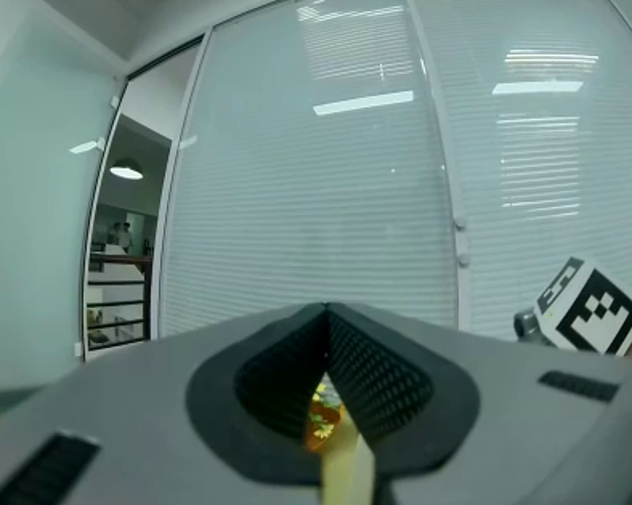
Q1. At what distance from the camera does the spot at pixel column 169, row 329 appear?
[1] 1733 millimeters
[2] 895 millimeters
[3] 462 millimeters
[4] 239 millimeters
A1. [2]

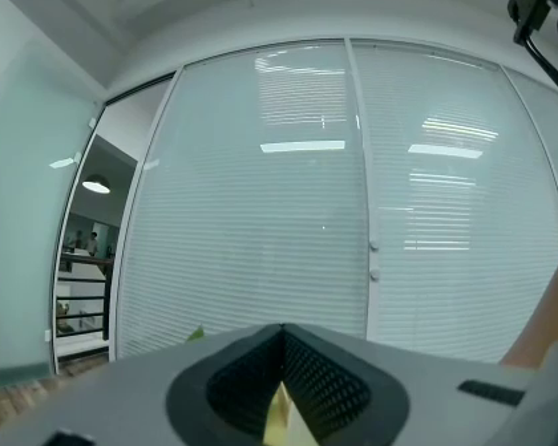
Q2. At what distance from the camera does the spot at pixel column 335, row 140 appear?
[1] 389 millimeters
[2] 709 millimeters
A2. [2]

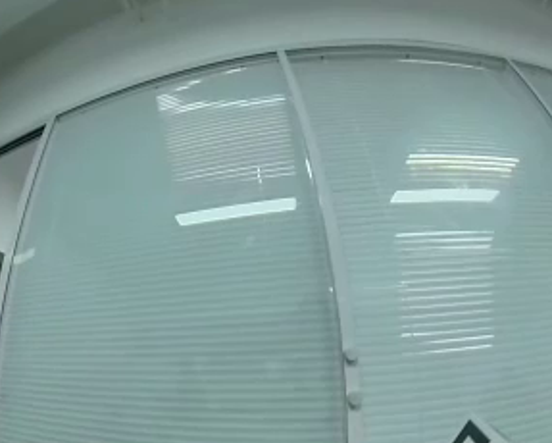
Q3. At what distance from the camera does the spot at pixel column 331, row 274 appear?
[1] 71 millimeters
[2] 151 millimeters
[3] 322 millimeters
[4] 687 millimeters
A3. [4]

